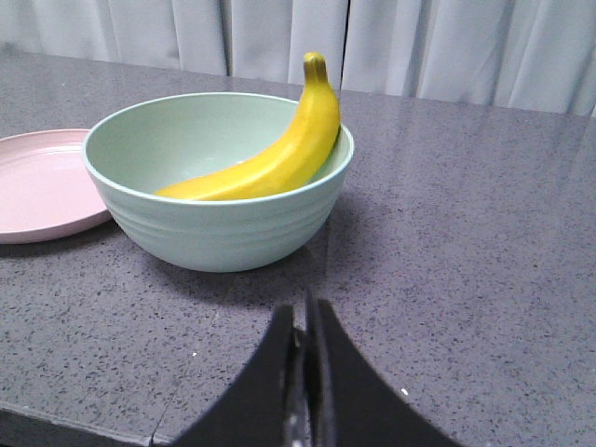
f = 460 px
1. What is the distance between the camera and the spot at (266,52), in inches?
30 inches
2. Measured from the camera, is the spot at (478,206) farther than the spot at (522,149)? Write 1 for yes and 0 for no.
0
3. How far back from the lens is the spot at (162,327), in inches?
12 inches
